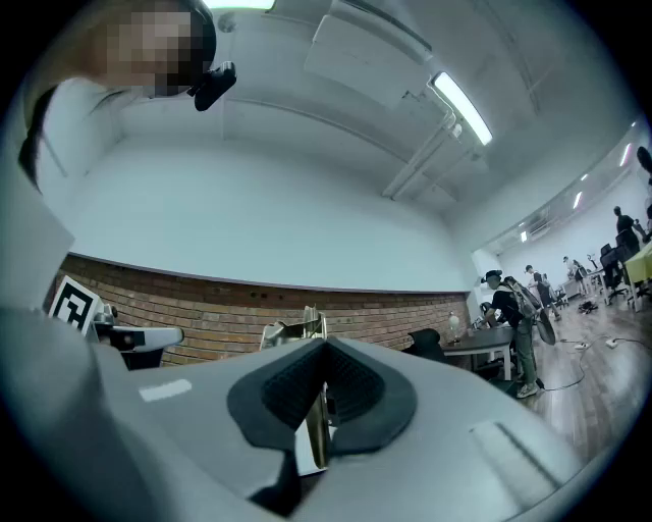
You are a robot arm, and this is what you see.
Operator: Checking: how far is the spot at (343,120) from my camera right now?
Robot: Approx. 1.5 metres.
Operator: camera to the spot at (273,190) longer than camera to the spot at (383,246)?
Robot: Nope.
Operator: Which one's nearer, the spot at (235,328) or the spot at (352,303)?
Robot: The spot at (235,328).
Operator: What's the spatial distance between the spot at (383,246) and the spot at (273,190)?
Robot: Approx. 1.2 metres.
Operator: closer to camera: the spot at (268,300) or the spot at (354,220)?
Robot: The spot at (268,300).
